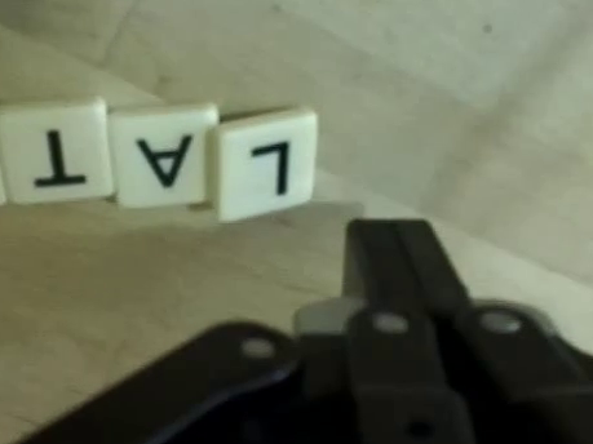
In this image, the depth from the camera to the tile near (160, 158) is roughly 165 millimetres.
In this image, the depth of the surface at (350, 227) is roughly 170 millimetres.
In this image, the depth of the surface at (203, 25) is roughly 155 millimetres.
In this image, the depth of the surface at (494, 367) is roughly 121 millimetres.
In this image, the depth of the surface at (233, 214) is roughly 177 millimetres.
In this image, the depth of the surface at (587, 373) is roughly 128 millimetres.
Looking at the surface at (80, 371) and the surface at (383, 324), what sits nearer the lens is the surface at (383, 324).
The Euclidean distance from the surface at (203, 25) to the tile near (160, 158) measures 25 millimetres.
